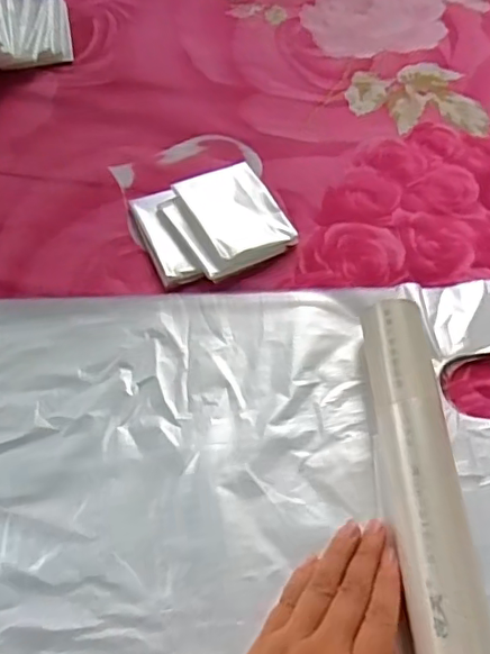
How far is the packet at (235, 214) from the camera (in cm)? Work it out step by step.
Edge pixels: (209, 172), (251, 267)
Actual size ≈ 7.8 cm
Size in pixels = √((251 - 209)² + (267 - 172)²) = 104 px
Focal length ≈ 640 px
Distance = focal length × actual size / size in pixels = 640 × 7.8 / 104 = 48.0 cm
